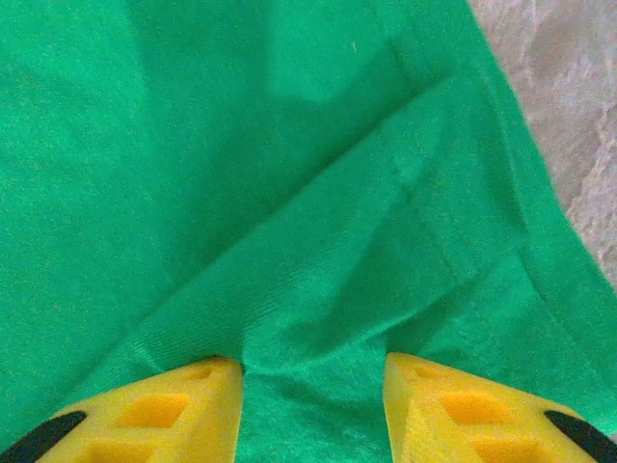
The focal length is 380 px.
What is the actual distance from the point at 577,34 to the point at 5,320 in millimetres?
153

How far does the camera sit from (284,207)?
89 mm

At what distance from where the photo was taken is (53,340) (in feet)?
0.319

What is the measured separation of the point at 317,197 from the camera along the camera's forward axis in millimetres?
88

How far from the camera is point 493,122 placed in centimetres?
8.5

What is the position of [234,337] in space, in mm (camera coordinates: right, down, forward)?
(-19, 26, 91)

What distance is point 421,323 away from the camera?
3.69 inches

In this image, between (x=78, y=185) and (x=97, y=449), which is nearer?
(x=97, y=449)

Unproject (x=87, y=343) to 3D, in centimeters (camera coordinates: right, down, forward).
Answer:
(-5.9, 3.0, 9.8)

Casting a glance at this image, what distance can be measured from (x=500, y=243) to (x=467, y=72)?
0.040 m

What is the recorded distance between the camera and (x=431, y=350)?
0.314 feet

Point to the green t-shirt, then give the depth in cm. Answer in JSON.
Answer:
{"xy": [241, 193], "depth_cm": 9.0}

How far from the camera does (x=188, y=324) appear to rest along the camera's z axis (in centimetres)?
9.2

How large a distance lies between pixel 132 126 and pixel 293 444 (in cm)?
9.2

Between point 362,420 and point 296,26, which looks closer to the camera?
point 296,26

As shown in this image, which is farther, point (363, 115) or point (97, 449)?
point (363, 115)

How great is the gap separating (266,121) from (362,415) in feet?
0.264

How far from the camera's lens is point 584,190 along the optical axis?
0.297 ft
